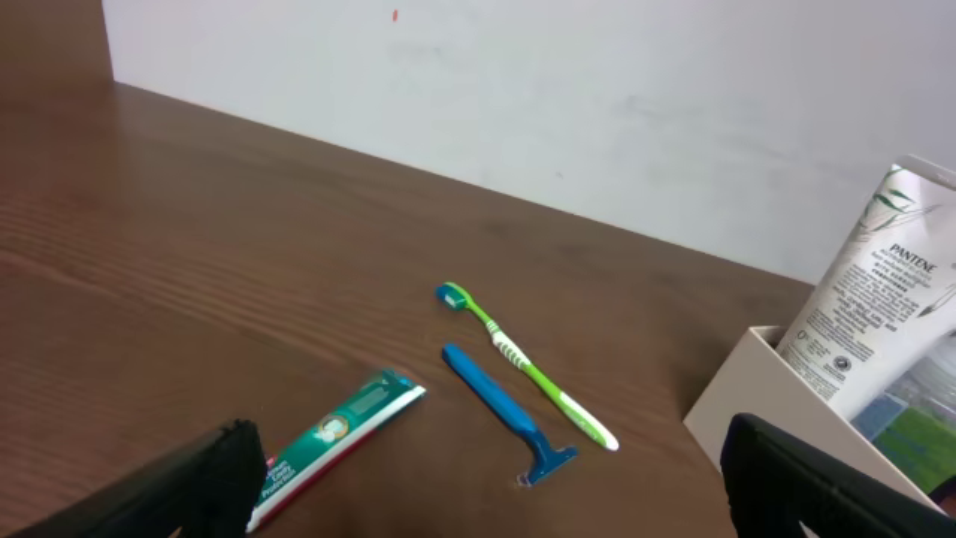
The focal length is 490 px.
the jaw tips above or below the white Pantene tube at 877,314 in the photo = below
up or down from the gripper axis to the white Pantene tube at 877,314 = down
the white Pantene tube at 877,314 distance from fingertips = 10.5 in
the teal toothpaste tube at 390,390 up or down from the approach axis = down
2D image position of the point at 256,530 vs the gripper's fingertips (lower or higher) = lower
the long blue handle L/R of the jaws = right
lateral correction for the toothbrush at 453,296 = left
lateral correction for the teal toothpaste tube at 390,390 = 2.2 in left
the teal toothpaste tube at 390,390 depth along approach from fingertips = 6.5 in
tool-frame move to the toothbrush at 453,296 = 0.9 in left, then 4.8 in down, then 10.9 in forward
